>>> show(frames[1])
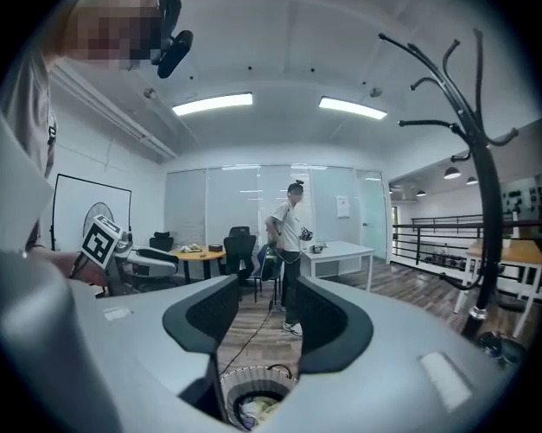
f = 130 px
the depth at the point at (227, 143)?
Estimated at 246cm.
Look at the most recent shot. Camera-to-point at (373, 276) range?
208cm or so.
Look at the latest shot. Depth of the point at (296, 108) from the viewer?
I'd say 211cm.
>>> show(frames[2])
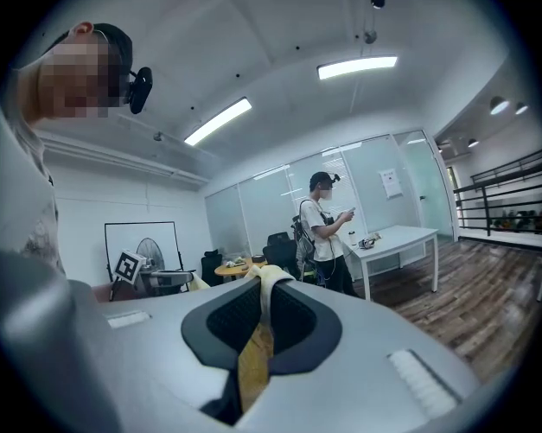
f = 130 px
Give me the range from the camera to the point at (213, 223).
Somewhere near 299cm.
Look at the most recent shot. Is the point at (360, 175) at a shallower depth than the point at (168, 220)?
yes
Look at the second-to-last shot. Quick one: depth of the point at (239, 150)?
Close to 251cm.
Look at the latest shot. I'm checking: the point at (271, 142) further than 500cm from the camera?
no
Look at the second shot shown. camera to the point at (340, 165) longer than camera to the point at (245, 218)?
no
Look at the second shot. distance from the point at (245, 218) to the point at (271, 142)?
It's about 165cm.
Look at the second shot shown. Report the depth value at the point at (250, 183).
It's 263cm away.
